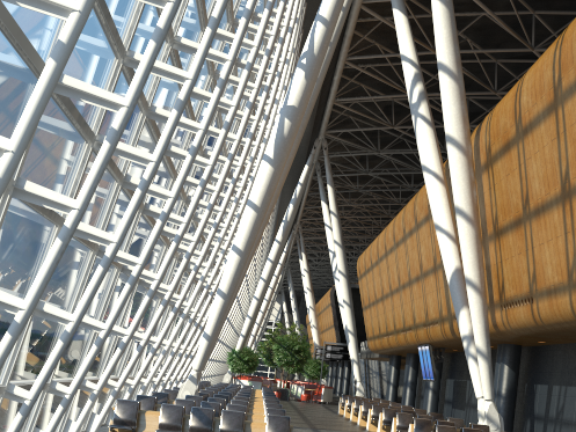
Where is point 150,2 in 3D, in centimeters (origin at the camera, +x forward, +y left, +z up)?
(1050, 138, 208)

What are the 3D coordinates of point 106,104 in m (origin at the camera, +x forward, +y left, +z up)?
(10.35, 1.81, 1.09)

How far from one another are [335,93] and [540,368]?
2349 cm

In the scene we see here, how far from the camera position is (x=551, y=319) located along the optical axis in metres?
21.0

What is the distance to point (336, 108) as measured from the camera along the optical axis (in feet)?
198

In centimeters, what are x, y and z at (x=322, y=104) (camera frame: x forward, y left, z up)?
(5049, -160, 518)

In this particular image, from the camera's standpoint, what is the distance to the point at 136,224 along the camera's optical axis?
1833 centimetres

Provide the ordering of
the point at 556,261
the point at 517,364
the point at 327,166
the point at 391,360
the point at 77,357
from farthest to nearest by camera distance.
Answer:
1. the point at 327,166
2. the point at 391,360
3. the point at 517,364
4. the point at 556,261
5. the point at 77,357

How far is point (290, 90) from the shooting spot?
2493cm

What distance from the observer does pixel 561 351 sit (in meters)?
26.0

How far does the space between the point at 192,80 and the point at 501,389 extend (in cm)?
1836

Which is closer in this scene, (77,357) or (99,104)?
(99,104)

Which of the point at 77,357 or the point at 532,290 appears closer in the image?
the point at 77,357

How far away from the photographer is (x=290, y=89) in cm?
2494

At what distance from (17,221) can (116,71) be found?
9.66ft

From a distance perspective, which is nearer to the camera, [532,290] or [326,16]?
[532,290]

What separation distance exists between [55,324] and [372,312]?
1447 inches

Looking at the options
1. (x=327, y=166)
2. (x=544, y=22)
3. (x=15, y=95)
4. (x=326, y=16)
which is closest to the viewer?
(x=15, y=95)

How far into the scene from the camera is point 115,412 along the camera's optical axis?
17630 mm

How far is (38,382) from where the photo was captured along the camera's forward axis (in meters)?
12.5

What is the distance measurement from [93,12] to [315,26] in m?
13.9

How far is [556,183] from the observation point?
19.6m

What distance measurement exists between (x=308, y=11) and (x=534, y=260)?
1780cm
